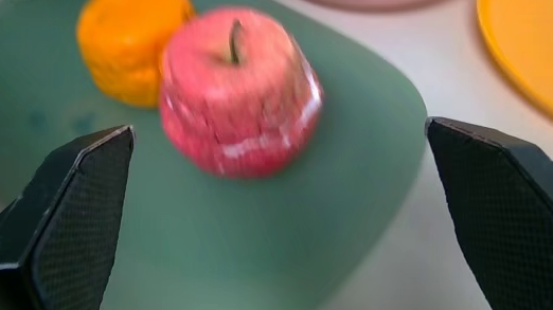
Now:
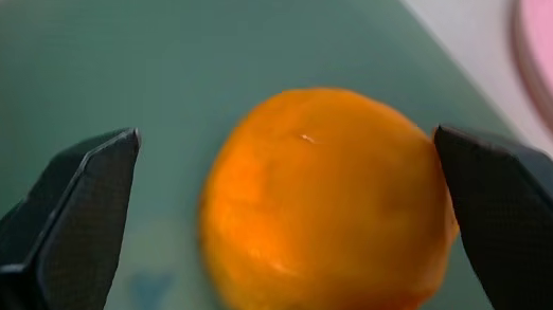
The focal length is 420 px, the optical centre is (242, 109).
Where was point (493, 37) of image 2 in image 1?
out of view
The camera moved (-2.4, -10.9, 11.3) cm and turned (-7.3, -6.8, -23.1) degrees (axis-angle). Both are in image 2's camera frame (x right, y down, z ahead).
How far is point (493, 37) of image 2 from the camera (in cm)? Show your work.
Match in image 1: out of view, so can't triangulate
Depth by eye ≈ 20.4 cm
